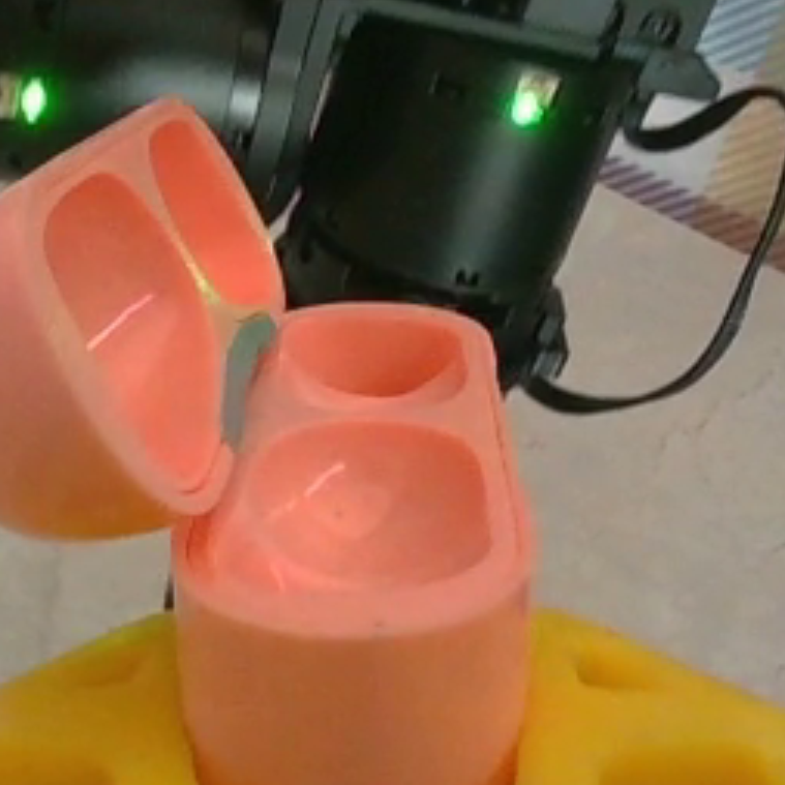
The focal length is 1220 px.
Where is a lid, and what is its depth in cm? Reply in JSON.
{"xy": [69, 324], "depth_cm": 6.9}
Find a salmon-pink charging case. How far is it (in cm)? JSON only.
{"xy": [352, 553], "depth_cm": 7.2}
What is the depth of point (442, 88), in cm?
21.4
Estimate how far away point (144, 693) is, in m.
0.076
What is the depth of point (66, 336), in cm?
6.8
